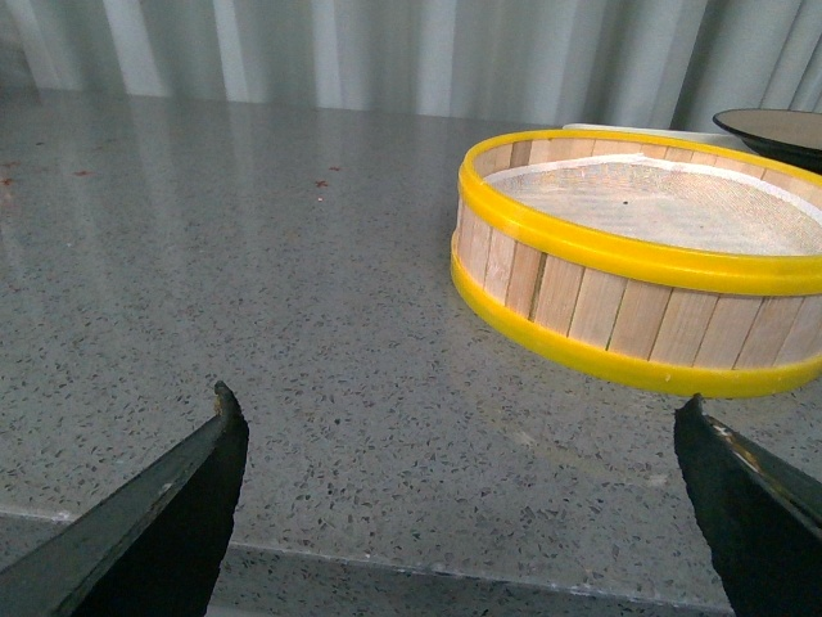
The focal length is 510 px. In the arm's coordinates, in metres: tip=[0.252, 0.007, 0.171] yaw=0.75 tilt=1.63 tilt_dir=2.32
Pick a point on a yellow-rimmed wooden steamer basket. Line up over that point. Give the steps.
Yellow-rimmed wooden steamer basket: at (660, 315)
Spot straight below the gripper: below the image
Error right in the image ≈ 0.096 m
Error up in the image ≈ 0.106 m
Image right, in the arm's axes = (cos(yaw), sin(yaw)) = (cos(0.75), sin(0.75)) = (0.732, 0.682)
Image up, in the arm's axes = (-sin(yaw), cos(yaw)) = (-0.682, 0.732)
Move = error right × image right + error up × image up = 0.096 × (0.732, 0.682) + 0.106 × (-0.682, 0.732) = (-0.002, 0.143) m
Goal = tip + move = (0.252, 0.007) + (-0.002, 0.143) = (0.250, 0.150) m
Length of the move = √((-0.002)² + 0.143²) = 0.143 m
Lined up already (within 0.02 m)? 0.143 ≥ 0.02, so no
